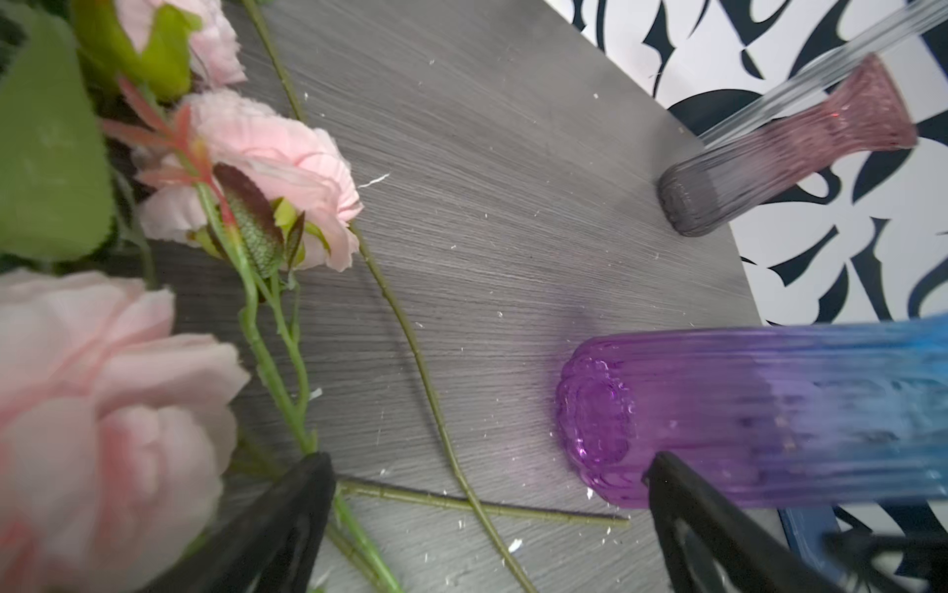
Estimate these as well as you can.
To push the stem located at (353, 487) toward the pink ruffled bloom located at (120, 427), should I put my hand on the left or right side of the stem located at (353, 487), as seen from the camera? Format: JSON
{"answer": "right"}

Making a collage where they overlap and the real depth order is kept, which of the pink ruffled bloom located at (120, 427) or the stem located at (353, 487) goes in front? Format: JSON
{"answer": "the pink ruffled bloom"}

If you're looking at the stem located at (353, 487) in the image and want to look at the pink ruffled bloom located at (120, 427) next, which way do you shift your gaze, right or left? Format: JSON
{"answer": "left"}

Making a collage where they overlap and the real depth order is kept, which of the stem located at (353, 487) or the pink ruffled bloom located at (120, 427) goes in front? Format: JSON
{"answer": "the pink ruffled bloom"}

